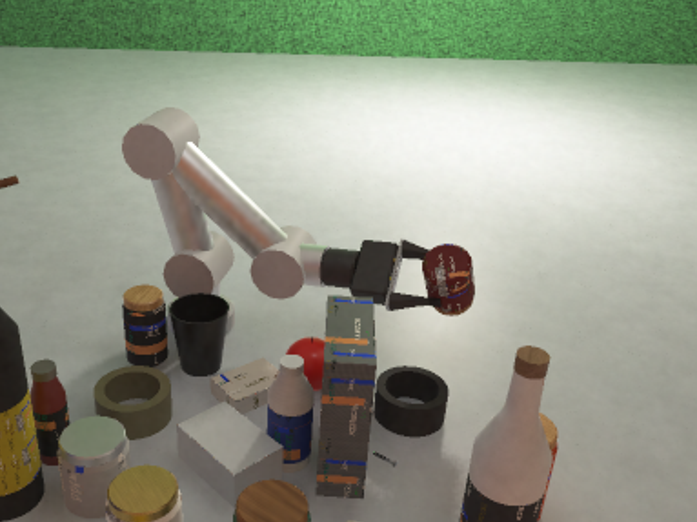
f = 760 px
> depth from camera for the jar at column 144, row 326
1113 millimeters
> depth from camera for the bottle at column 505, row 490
744 millimeters
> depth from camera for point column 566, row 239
1676 millimeters
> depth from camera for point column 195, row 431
952 millimeters
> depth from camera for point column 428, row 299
1122 millimeters
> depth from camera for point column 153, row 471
815 millimeters
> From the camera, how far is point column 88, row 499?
859 millimeters
